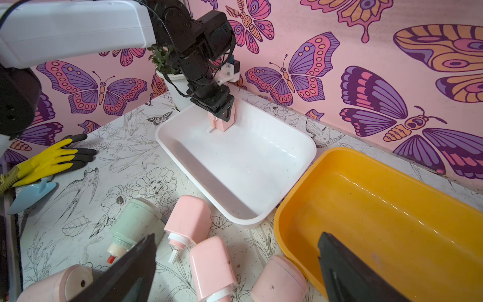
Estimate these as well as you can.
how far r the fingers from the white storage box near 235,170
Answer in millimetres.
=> 337mm in a straight line.
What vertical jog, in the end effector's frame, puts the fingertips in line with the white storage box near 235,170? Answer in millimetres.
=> Move 151mm down.
